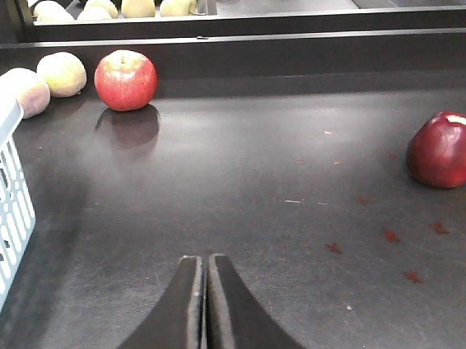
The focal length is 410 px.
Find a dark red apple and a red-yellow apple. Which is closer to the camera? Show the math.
Dark red apple: at (439, 150), depth ≈ 46.3 cm
Red-yellow apple: at (126, 80), depth ≈ 64.6 cm
Compare the depths: 46.3 < 64.6
Answer: dark red apple
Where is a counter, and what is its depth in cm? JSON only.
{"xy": [227, 189], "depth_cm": 51.5}
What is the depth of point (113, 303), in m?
0.382
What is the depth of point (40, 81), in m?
0.666
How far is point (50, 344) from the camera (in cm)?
35.0
